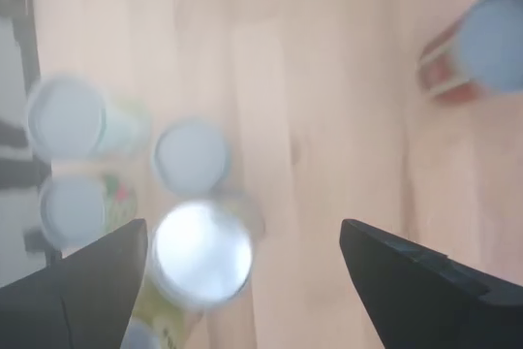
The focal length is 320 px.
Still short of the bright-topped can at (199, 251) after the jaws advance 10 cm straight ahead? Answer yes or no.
no

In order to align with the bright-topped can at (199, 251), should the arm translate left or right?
left

